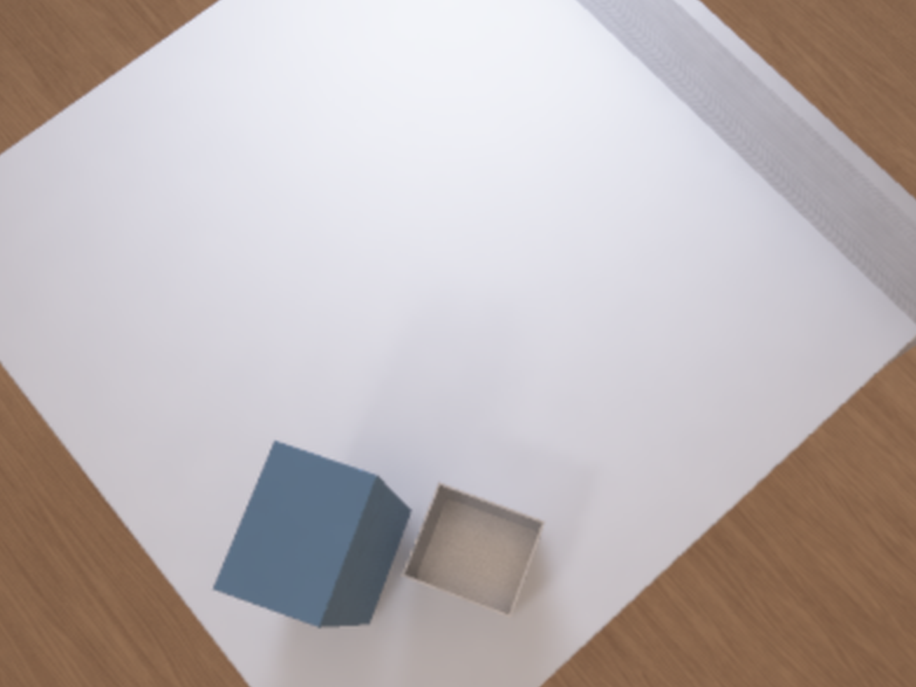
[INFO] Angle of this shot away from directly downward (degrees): 19°
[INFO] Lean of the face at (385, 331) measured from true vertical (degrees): 90°
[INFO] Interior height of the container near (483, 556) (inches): 4 inches
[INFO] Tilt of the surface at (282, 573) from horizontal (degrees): 0°
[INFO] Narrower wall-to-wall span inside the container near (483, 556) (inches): 4 inches
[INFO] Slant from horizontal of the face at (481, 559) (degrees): 0°
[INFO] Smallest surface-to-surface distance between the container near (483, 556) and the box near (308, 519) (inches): 1 inch
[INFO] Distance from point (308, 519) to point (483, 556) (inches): 11 inches
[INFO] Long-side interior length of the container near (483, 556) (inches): 4 inches
